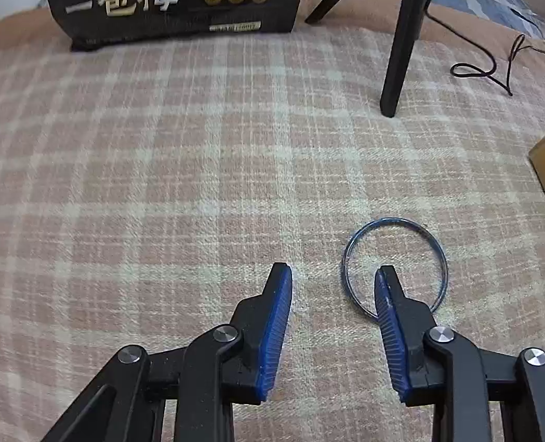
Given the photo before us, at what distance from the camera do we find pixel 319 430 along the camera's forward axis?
5.88 inches

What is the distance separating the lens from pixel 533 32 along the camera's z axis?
38.4cm

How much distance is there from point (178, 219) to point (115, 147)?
0.251 ft

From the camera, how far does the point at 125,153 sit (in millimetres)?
205

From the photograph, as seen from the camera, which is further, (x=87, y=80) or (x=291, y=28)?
(x=291, y=28)

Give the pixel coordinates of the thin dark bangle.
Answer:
(345,270)

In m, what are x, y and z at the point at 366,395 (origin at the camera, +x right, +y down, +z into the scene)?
(0.048, 0.101, 0.157)

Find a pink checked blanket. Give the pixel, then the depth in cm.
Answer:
[147,176], 19.9 cm

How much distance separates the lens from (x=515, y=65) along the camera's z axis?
291mm

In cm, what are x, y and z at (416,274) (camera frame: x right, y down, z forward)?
(8.9, 3.5, 18.6)

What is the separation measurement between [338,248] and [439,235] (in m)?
0.073

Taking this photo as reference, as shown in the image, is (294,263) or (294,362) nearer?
(294,362)

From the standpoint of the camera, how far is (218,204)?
196mm

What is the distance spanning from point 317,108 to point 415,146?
0.082 m

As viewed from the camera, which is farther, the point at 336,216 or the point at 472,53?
the point at 472,53

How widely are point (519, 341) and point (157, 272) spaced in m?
0.246

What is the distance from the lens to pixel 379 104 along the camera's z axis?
0.784ft

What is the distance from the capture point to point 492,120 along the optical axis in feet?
0.805

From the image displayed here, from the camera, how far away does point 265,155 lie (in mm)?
211
